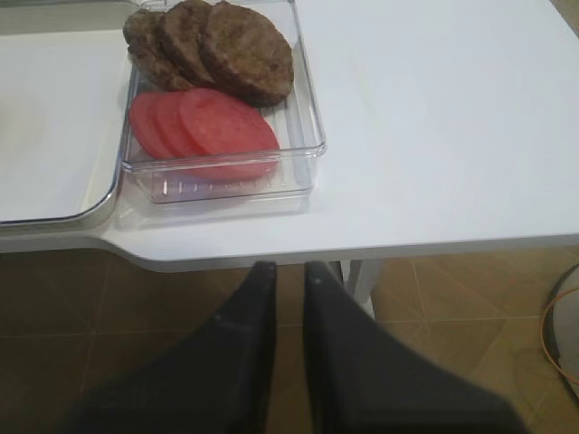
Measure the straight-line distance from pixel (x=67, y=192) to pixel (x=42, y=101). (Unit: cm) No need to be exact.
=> 11
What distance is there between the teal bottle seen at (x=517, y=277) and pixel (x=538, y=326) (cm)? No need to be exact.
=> not in the image
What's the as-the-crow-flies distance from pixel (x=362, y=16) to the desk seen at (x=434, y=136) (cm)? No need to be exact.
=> 18
